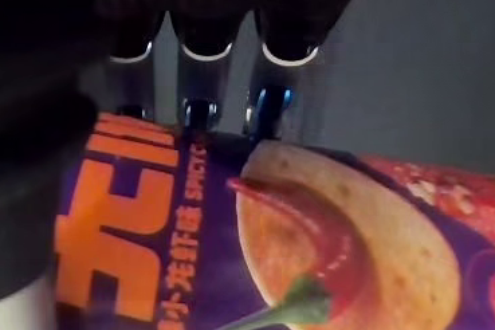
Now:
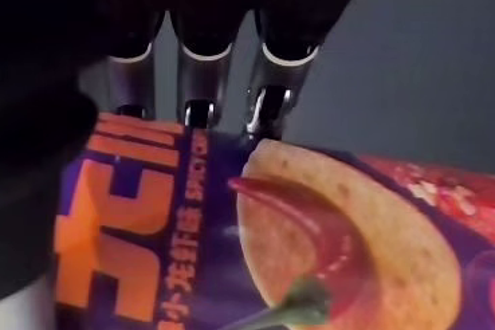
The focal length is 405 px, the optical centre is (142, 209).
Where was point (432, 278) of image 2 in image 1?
moved
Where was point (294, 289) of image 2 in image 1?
moved
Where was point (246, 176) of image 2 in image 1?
moved
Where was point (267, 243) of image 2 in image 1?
moved
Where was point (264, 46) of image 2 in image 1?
on the gripper
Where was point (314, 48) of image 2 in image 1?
on the gripper
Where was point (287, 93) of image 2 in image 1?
on the gripper
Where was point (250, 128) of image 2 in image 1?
on the gripper
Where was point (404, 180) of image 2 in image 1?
on the gripper
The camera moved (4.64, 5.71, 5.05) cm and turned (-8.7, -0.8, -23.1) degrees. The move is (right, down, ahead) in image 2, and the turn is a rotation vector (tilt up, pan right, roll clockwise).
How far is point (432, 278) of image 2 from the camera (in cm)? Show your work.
In image 1: it moved, so can't triangulate
Depth ≈ 9.2 cm
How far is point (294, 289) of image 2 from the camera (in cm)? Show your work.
In image 1: it moved, so can't triangulate
Depth ≈ 8.9 cm
